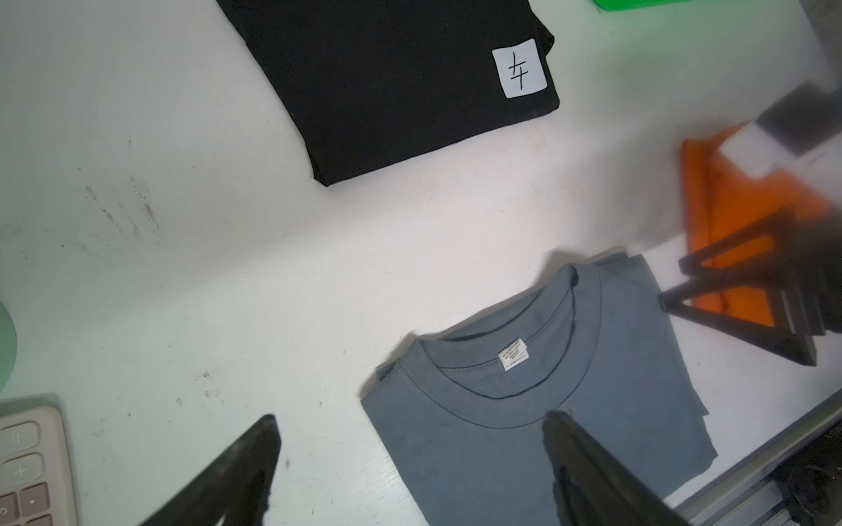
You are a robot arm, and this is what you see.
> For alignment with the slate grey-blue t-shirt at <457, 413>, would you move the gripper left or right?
Right.
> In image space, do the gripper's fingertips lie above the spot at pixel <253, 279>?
No.
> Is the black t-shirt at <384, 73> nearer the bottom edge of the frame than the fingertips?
No.
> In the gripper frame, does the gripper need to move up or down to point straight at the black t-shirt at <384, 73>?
Up.
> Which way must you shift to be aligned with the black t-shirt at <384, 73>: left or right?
Left.
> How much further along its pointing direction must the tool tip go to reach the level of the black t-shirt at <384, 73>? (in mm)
About 265 millimetres.
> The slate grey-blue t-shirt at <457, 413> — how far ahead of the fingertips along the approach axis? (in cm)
About 11.4 centimetres.
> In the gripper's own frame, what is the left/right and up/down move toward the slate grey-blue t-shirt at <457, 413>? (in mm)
37 millimetres to the right / 145 millimetres down.
